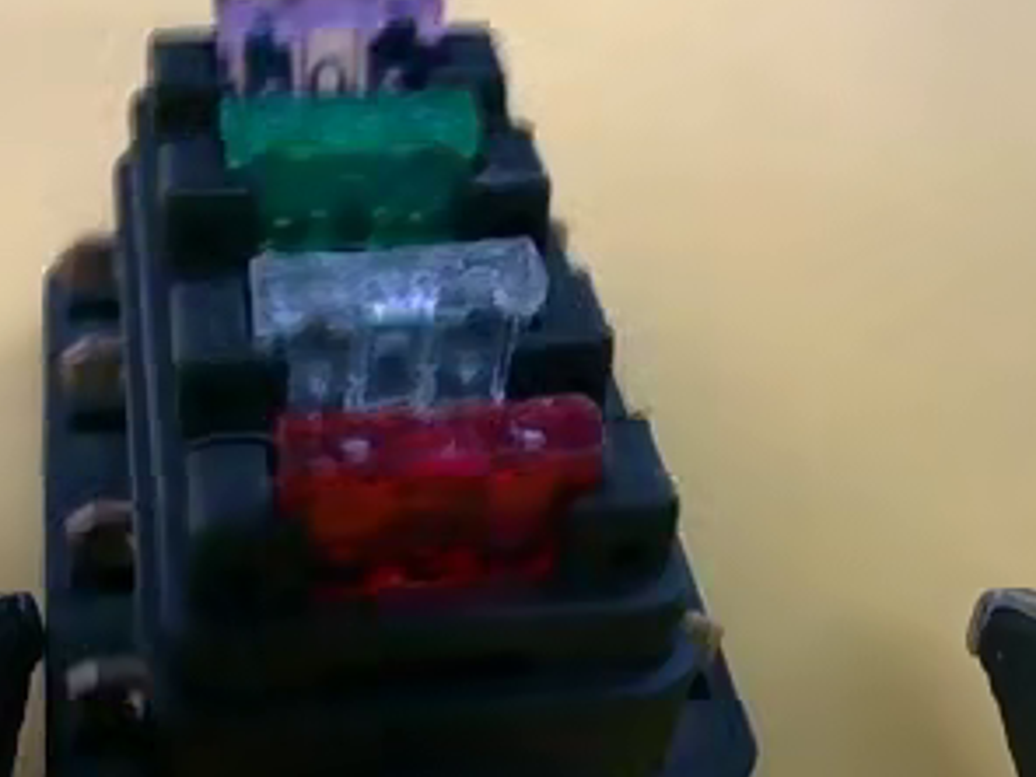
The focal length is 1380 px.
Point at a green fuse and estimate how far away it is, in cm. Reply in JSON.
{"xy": [351, 166], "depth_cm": 10.6}
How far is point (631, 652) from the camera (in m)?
0.093
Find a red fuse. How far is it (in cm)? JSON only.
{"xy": [414, 498], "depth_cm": 8.7}
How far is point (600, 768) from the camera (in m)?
0.097
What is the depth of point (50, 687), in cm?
10.1
